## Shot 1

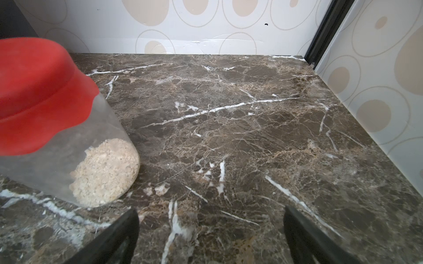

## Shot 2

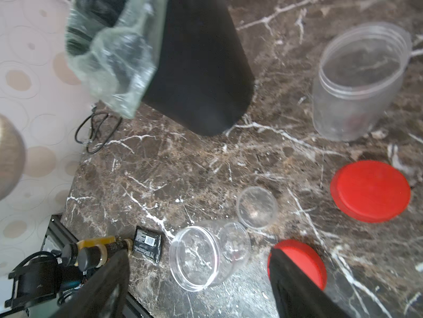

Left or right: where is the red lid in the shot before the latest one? left
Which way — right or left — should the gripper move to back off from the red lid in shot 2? left
